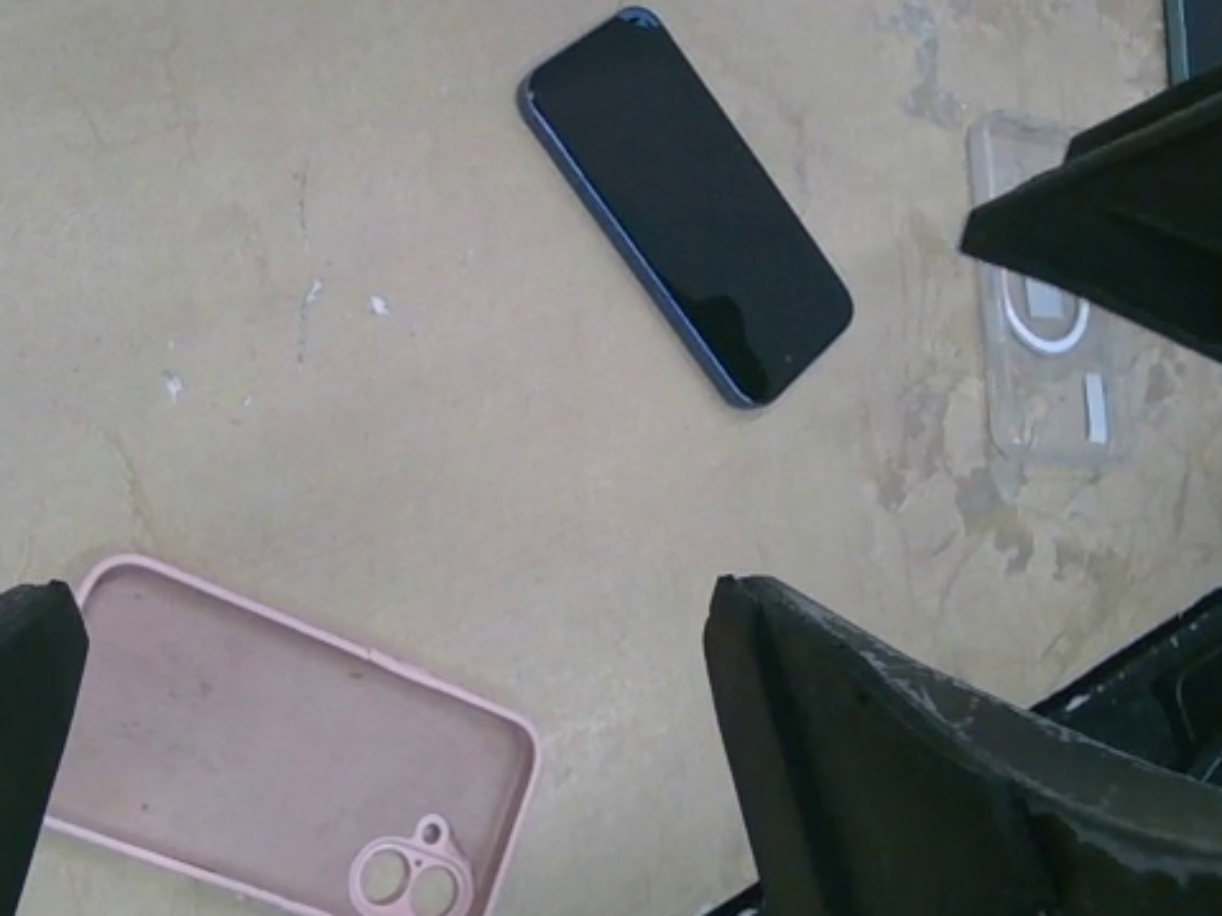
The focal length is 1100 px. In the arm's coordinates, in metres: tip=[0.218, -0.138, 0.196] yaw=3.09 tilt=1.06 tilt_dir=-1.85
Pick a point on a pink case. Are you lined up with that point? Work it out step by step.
Pink case: at (284, 764)
Going straight down, the gripper lands at: (190, 610)
Error right in the image: about 0.029 m
Error up in the image: about -0.045 m
Image right, in the arm's axes = (cos(yaw), sin(yaw)) = (cos(3.09), sin(3.09)) = (-0.999, 0.052)
Image up, in the arm's axes = (-sin(yaw), cos(yaw)) = (-0.052, -0.999)
Move = error right * image right + error up * image up = 0.029 * (-0.999, 0.052) + (-0.045) * (-0.052, -0.999) = (-0.027, 0.046) m
Goal = tip + move = (0.218, -0.138) + (-0.027, 0.046) = (0.191, -0.092) m
Length of the move = sqrt((-0.027)^2 + 0.046^2) = 0.053 m
Lined up (within 0.02 m)? 0.053 >= 0.02, so no
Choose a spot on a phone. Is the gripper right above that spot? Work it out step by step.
Phone: at (623, 113)
Going straight down, the gripper lands at: (190, 610)
Error right in the image: about 0.144 m
Error up in the image: about 0.177 m
Image right, in the arm's axes = (cos(yaw), sin(yaw)) = (cos(3.09), sin(3.09)) = (-0.999, 0.052)
Image up, in the arm's axes = (-sin(yaw), cos(yaw)) = (-0.052, -0.999)
Move = error right * image right + error up * image up = 0.144 * (-0.999, 0.052) + 0.177 * (-0.052, -0.999) = (-0.153, -0.169) m
Goal = tip + move = (0.218, -0.138) + (-0.153, -0.169) = (0.065, -0.307) m
Length of the move = sqrt((-0.153)^2 + (-0.169)^2) = 0.228 m
Lined up (within 0.02 m)? 0.228 >= 0.02, so no
